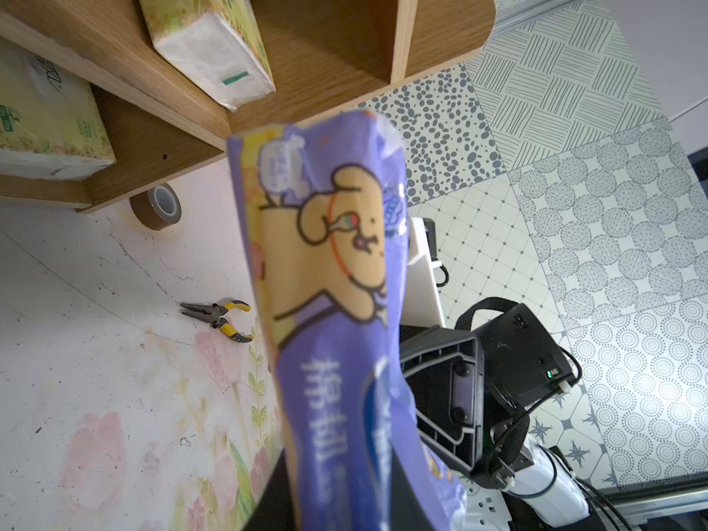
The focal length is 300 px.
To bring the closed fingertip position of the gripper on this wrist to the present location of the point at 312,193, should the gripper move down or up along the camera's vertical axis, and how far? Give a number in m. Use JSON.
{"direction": "up", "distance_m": 0.060}

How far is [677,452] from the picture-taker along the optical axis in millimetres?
644

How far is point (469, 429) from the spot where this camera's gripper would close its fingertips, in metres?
0.094

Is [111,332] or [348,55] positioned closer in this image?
[348,55]

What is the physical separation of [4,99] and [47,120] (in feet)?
0.079

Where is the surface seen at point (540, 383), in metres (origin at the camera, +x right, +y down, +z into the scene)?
(0.139, 0.083, 0.234)

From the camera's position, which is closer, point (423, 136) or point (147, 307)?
point (147, 307)

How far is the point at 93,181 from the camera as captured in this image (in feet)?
0.877

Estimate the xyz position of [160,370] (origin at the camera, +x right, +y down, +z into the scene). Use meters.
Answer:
(-0.217, 0.109, 0.323)

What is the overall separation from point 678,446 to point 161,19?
3.328ft

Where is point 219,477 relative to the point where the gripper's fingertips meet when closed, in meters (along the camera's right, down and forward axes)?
(-0.164, 0.201, 0.273)

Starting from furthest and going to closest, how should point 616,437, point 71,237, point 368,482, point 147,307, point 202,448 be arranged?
1. point 616,437
2. point 202,448
3. point 147,307
4. point 71,237
5. point 368,482

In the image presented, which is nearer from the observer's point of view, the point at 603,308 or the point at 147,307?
the point at 147,307

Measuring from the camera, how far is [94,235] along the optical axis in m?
0.286

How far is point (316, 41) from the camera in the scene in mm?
242

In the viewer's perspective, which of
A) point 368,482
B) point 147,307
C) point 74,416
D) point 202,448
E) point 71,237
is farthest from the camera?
point 202,448

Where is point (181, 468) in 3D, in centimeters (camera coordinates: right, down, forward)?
(-18.8, 20.6, 31.7)

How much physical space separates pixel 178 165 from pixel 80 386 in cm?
19.5

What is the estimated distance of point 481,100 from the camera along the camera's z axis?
2.445ft

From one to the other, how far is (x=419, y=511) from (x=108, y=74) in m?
0.194

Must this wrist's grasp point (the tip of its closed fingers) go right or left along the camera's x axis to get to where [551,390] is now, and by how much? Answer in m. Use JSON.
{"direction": "right", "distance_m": 0.161}

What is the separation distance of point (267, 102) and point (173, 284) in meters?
0.258

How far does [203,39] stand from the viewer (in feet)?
0.549

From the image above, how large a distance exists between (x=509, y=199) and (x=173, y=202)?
0.690m

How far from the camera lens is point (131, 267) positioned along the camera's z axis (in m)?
0.322

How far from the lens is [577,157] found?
69.9cm

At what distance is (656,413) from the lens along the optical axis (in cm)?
65.1
